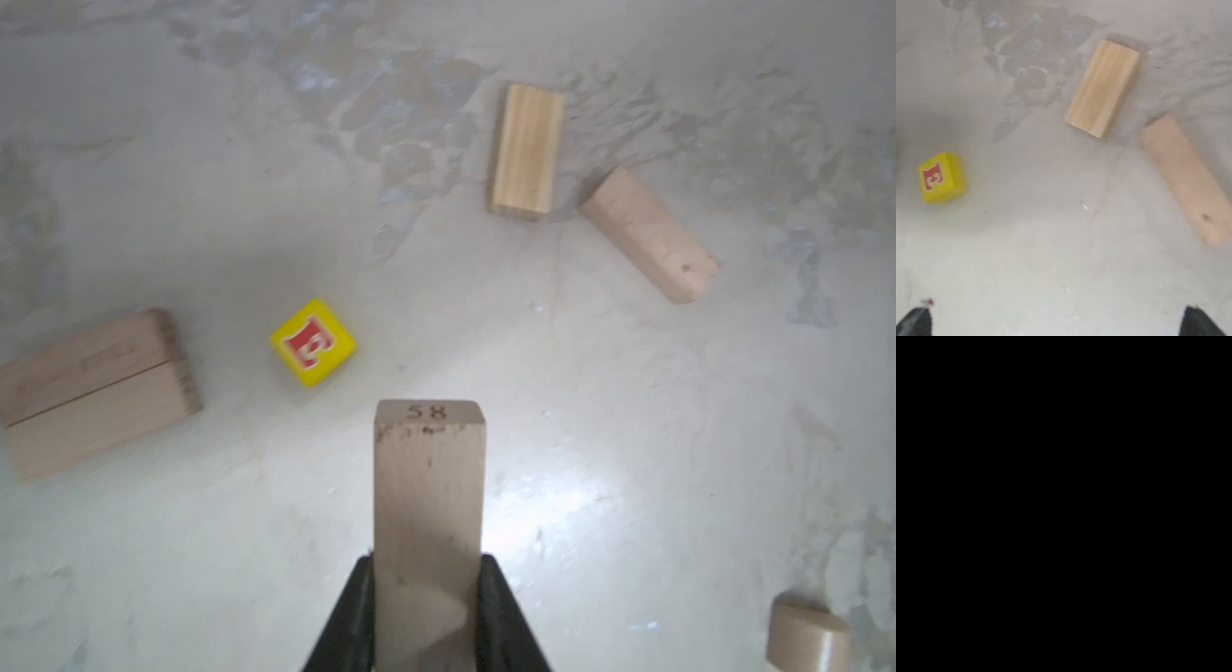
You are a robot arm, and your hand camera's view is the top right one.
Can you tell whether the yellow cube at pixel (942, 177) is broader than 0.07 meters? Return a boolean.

false

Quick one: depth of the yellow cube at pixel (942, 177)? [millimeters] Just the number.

264

